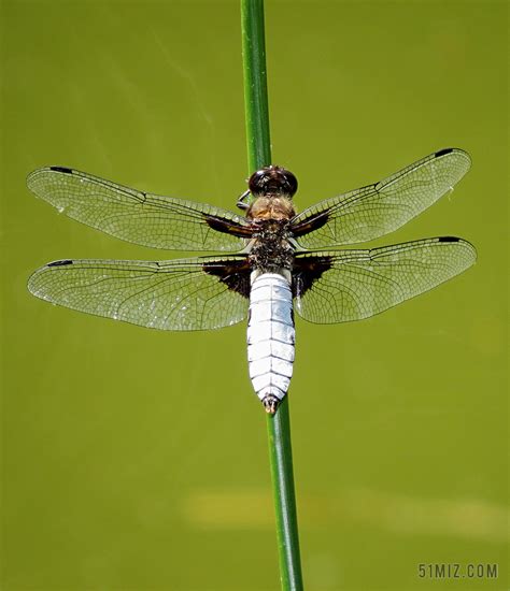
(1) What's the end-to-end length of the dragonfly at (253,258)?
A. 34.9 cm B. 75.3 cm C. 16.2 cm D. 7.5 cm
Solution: D. 7.5 cm
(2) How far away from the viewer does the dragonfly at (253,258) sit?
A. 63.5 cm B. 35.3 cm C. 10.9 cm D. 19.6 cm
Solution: D. 19.6 cm
